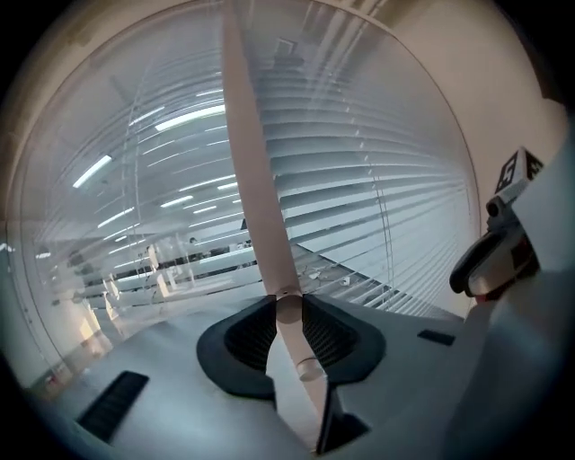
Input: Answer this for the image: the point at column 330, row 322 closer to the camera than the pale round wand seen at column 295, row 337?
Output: Yes
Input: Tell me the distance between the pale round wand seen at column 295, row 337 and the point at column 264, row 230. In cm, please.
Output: About 10.2cm
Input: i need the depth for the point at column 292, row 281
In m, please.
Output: About 0.107m
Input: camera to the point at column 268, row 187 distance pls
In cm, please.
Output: About 10.5cm
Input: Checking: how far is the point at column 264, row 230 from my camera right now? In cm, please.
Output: About 10.5cm
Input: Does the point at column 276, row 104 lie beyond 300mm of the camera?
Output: No
